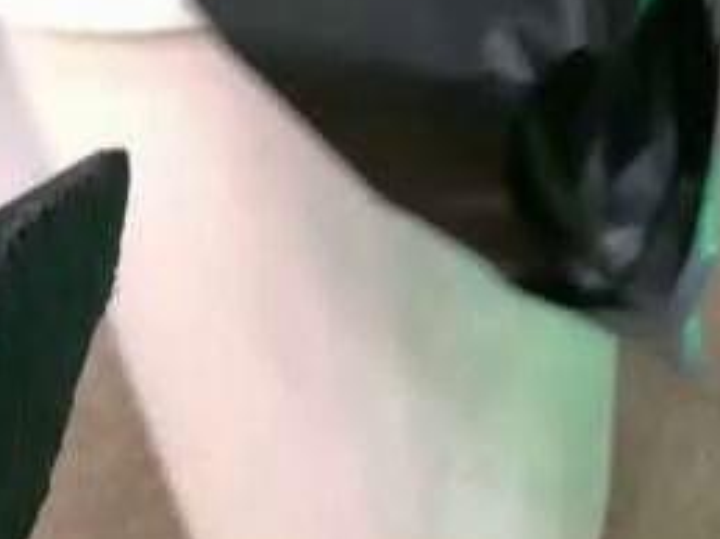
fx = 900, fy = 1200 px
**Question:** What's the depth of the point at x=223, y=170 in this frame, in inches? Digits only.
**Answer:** 10.3

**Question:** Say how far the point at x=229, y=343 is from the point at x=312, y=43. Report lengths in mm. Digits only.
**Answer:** 126

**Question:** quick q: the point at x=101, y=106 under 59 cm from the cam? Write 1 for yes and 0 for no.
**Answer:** 1

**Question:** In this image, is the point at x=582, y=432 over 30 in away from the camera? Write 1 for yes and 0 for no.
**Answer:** 0

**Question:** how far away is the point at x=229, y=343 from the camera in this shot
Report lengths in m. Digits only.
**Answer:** 0.300

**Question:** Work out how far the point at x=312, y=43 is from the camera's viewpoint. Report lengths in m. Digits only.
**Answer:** 0.191

